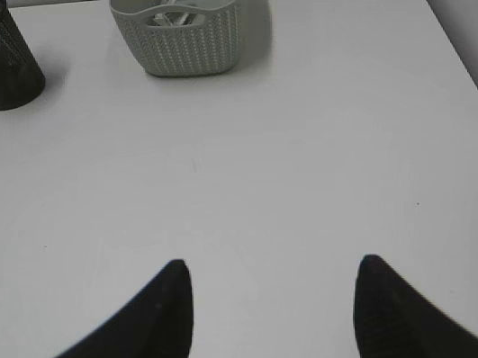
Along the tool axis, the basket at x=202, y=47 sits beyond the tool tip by 42 cm.
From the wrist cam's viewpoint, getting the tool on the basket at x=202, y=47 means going up.
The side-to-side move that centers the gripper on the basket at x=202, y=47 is 7 cm left.
